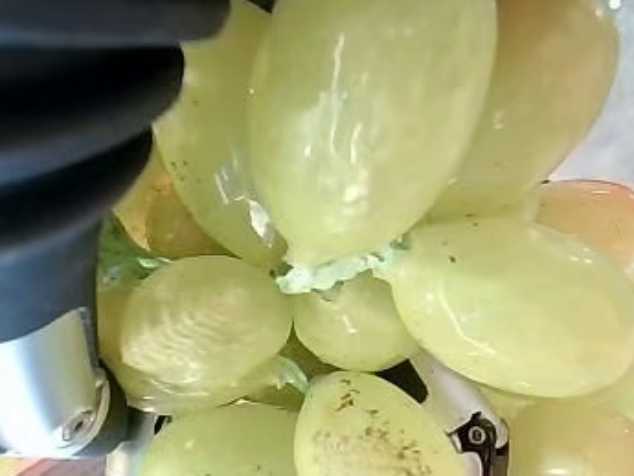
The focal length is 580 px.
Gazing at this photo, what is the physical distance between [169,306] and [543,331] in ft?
0.182

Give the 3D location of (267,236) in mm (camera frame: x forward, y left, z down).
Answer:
(90, 7, 0)

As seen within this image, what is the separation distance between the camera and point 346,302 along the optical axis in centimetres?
9.1

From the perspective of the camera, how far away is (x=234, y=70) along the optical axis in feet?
0.267

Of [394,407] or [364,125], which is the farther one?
[394,407]

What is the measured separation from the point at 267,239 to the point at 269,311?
0.012 m

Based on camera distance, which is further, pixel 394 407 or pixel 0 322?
pixel 394 407

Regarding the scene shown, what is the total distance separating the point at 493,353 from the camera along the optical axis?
3.16 inches

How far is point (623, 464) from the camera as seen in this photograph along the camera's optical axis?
9.3 centimetres

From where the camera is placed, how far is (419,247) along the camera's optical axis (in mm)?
82

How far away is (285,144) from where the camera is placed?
7.4 cm

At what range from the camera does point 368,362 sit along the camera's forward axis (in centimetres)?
9.7

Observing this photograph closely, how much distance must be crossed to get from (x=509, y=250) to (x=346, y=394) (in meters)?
0.038

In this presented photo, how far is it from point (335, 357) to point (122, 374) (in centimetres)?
3.5

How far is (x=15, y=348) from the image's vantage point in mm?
70

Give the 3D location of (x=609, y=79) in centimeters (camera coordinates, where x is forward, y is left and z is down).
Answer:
(7.9, -3.9, -2.0)
